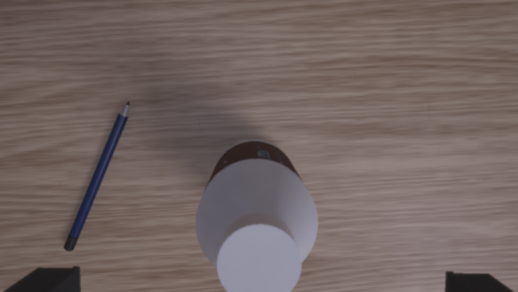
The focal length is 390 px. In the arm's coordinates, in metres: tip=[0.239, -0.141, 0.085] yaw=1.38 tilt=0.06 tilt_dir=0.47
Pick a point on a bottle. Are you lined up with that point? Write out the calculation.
Bottle: pixel (256, 216)
Spot straight below the gripper: (259, 260)
Offset right in the picture ≈ -0.001 m
Offset up in the picture ≈ 0.013 m
Picture right, in the arm's axes = (cos(yaw), sin(yaw)) = (cos(1.38), sin(1.38)) = (0.190, 0.982)
Picture up, in the arm's axes = (-sin(yaw), cos(yaw)) = (-0.982, 0.190)
Move = offset right × picture right + offset up × picture up = -0.001 × (0.190, 0.982) + 0.013 × (-0.982, 0.190) = (-0.013, 0.001) m
New position = tip + move = (0.239, -0.141) + (-0.013, 0.001) = (0.226, -0.140) m
Length of the move = √((-0.013)² + 0.001²) = 0.013 m
Lined up (within 0.02 m)? 0.013 < 0.02, so yes
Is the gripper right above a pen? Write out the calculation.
Pen: pixel (97, 178)
Spot straight below the gripper: (259, 260)
Offset right in the picture ≈ -0.108 m
Offset up in the picture ≈ -0.001 m
Picture right, in the arm's axes = (cos(yaw), sin(yaw)) = (cos(1.38), sin(1.38)) = (0.190, 0.982)
Picture up, in the arm's axes = (-sin(yaw), cos(yaw)) = (-0.982, 0.190)
Move = offset right × picture right + offset up × picture up = -0.108 × (0.190, 0.982) + (-0.001) × (-0.982, 0.190) = (-0.020, -0.106) m
New position = tip + move = (0.239, -0.141) + (-0.020, -0.106) = (0.219, -0.247) m
Length of the move = √((-0.020)² + (-0.106)²) = 0.108 m
Lined up (within 0.02 m)? 0.108 ≥ 0.02, so no
